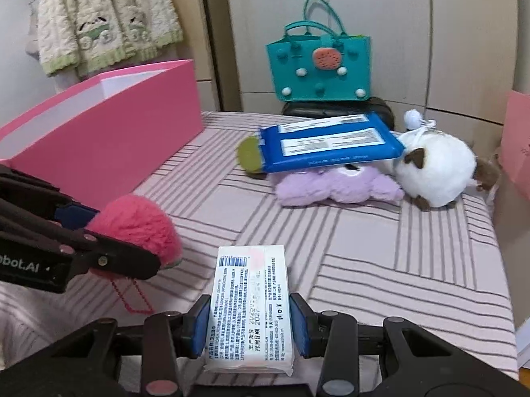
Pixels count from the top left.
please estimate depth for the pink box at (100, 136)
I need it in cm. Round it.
Estimated at 26cm.
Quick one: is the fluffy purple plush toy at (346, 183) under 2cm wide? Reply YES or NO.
NO
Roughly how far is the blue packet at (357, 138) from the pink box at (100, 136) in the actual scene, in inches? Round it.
It comes to 10in.
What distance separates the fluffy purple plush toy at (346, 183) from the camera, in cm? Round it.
25cm from the camera.
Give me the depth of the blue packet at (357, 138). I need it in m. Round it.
Approximately 0.25m.
